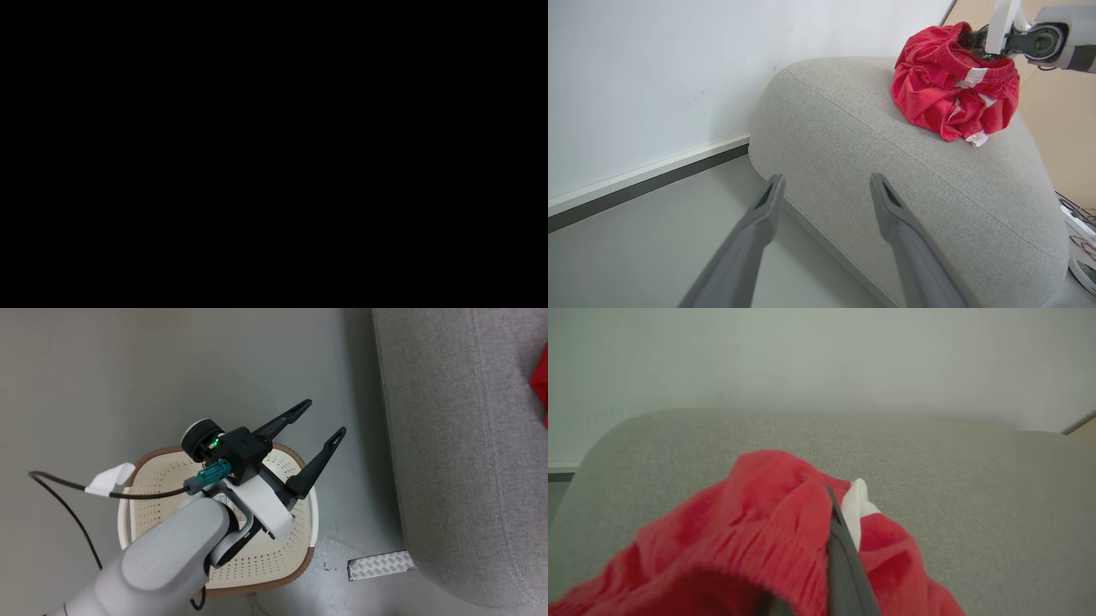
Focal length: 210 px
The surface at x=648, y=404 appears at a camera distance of 33.9 cm.
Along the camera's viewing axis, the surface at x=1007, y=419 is 46.4 cm out.
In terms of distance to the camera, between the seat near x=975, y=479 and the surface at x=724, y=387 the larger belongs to the surface at x=724, y=387.
